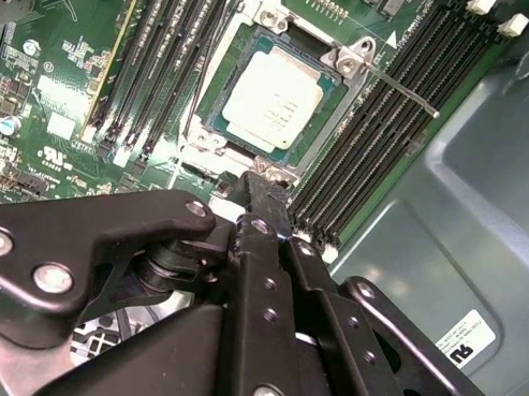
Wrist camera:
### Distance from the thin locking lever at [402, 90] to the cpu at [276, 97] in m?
0.068 m.

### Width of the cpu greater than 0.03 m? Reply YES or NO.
YES.

